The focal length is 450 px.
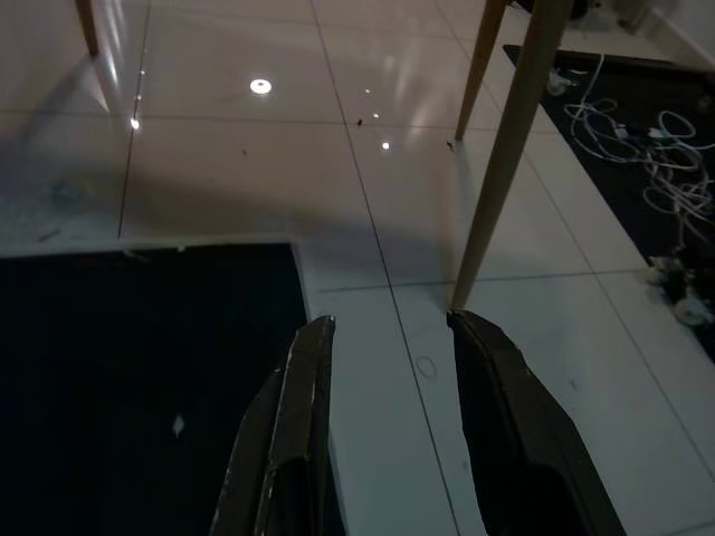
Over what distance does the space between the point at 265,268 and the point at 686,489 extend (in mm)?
921

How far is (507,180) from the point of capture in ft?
2.392

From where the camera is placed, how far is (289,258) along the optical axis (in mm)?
975

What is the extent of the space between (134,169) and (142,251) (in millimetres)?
235

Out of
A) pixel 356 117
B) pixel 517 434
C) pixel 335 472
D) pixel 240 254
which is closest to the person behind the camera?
pixel 517 434

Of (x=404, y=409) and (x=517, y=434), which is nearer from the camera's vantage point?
(x=517, y=434)

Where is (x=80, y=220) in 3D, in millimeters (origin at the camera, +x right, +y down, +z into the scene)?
(-567, -86, 925)

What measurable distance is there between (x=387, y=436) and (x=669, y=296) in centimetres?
83.6

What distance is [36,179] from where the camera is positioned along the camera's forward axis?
3.156ft

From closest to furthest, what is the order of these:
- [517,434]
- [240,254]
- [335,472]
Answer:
[517,434] < [335,472] < [240,254]

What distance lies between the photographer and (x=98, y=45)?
4.122ft

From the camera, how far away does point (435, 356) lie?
916 mm

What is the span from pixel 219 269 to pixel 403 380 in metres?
0.428

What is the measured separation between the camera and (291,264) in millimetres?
966

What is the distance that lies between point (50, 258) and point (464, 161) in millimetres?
1028

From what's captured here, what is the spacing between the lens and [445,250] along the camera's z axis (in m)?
1.086

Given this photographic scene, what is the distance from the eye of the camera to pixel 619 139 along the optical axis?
5.016ft

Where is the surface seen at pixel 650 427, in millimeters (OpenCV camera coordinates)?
(594, 335, 924)

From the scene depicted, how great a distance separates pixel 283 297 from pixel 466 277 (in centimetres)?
36.4

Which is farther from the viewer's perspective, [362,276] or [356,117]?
[356,117]

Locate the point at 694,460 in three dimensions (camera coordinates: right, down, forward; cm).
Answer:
(66.5, 39.2, 90.3)

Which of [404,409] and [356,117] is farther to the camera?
[356,117]

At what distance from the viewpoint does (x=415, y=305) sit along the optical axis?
3.201ft
